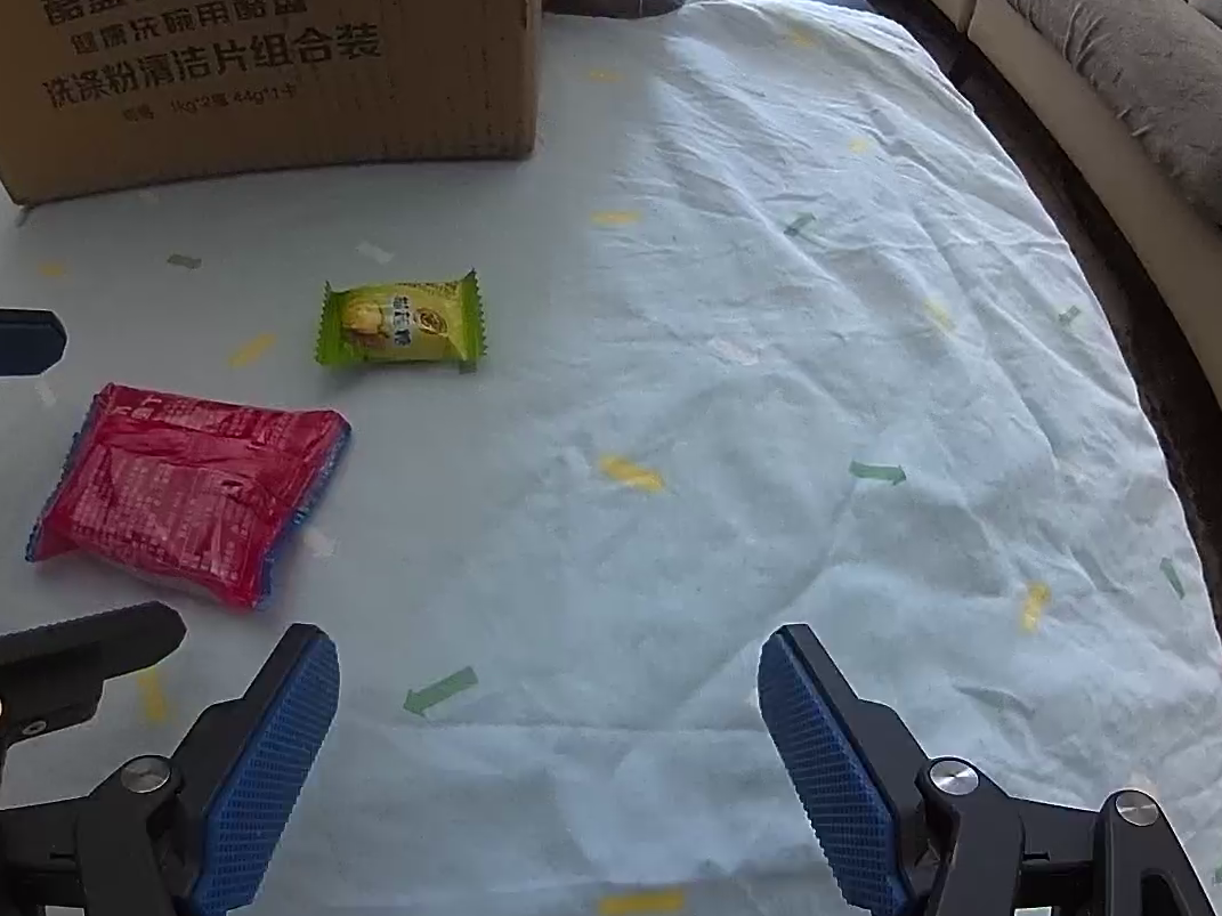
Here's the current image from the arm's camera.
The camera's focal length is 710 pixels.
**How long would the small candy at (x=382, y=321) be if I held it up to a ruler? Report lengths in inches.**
1.7 in

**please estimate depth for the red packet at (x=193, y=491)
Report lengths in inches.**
5.7 in

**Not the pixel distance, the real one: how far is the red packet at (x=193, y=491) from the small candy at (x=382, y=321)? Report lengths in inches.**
2.5 in

